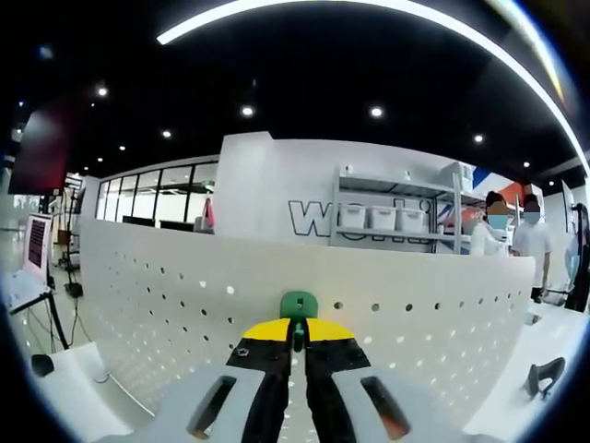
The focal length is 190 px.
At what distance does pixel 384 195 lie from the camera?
2.431m

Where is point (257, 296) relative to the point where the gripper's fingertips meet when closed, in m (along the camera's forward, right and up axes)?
(0.001, -0.039, 0.008)

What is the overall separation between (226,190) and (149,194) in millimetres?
2735

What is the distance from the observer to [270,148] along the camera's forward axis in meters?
2.629

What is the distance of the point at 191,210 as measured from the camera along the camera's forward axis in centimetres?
335.4

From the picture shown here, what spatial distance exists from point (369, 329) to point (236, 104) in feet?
10.089

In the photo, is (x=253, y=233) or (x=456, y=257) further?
(x=253, y=233)

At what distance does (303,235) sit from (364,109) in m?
1.916

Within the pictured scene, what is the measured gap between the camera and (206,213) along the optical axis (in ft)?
7.802

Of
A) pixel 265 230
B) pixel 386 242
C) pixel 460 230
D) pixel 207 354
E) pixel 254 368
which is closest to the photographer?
pixel 254 368

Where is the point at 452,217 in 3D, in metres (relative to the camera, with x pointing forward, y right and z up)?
(2.044, 2.099, 0.151)

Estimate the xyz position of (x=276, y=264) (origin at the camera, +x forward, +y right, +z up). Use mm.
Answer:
(128, -15, -24)

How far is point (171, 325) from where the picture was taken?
141 millimetres

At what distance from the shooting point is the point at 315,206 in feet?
8.359

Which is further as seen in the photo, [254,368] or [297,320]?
[297,320]

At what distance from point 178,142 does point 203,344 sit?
426.2 cm

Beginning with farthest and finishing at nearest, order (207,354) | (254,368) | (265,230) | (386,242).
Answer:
(265,230) → (386,242) → (207,354) → (254,368)

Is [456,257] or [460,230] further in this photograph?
[460,230]

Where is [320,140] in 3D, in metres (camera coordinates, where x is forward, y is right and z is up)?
(2.604, 0.323, 1.265)

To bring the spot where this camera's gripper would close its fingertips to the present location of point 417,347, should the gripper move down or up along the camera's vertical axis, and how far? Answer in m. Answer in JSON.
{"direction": "down", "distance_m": 0.036}

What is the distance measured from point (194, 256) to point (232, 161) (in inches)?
107.56

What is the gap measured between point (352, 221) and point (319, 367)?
6.556 feet

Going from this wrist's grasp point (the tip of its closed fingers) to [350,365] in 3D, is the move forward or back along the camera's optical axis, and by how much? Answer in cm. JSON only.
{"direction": "back", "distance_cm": 6.5}

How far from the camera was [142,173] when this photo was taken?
366.3 centimetres

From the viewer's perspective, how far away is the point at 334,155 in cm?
256.6

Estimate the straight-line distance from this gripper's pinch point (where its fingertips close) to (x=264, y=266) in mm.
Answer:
45

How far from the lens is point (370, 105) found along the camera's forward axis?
2059 mm
